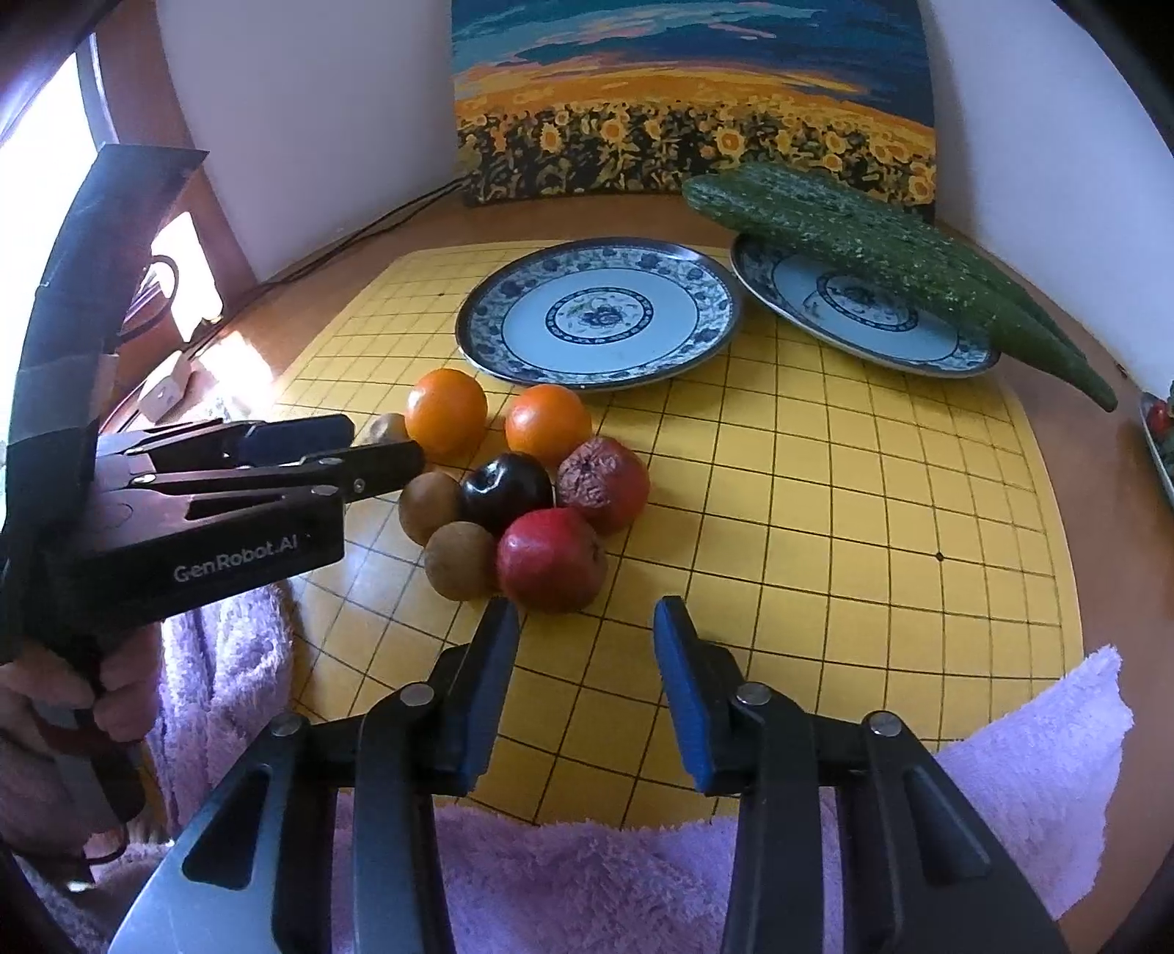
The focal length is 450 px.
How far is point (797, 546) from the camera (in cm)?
13.9
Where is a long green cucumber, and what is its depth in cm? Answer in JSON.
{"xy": [880, 249], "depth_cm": 17.2}
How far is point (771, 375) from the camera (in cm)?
18.6
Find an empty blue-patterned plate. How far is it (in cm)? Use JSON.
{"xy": [599, 315], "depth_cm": 22.0}
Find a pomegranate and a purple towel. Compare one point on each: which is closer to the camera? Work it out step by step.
Pomegranate: at (551, 559), depth ≈ 11.5 cm
Purple towel: at (587, 865), depth ≈ 7.6 cm
Comparison: 7.6 < 11.5
Closer to the camera: purple towel
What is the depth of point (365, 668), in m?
0.130
